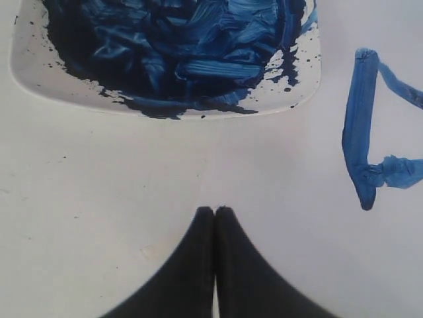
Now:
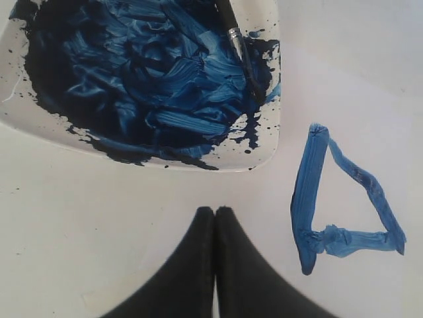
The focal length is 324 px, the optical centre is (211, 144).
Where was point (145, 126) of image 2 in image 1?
[175, 79]
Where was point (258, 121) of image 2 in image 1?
[295, 55]
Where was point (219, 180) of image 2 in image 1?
[260, 124]
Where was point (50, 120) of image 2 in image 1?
[82, 86]
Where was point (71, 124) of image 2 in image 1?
[102, 87]
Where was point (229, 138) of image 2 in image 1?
[265, 78]
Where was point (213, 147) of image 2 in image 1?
[249, 91]
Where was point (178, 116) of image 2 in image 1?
[208, 64]
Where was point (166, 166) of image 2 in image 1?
[202, 116]
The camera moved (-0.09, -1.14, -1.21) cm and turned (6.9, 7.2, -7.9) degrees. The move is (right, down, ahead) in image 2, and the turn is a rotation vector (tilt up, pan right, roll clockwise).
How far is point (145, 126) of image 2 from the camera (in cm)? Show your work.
Same point in image 1: (175, 79)
Lens distortion: small
With the camera's turn undone = (175, 79) rotated by (-6.9, -7.2, 7.9) degrees = (141, 111)
Parallax in y = 111 - 126 = -15 px
Pixels from centre = 111 - 144 = -33 px
Depth = (focal length * move down - pixels from centre * move ahead) / parallax = (324 * (-1.14) - (-33) * (-1.21)) / (-15) = (-369.36 - 39.93) / (-15) = -409.29 / (-15) = 27.3 cm
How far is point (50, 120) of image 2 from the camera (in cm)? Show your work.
Same point in image 1: (82, 86)
Lens distortion: small
With the camera's turn undone = (82, 86) rotated by (-6.9, -7.2, 7.9) degrees = (42, 103)
Parallax in y = 103 - 120 = -17 px
Pixels from centre = 103 - 144 = -41 px
Depth = (focal length * move down - pixels from centre * move ahead) / parallax = (324 * (-1.14) - (-41) * (-1.21)) / (-17) = (-369.36 - 49.61) / (-17) = -418.97 / (-17) = 24.6 cm
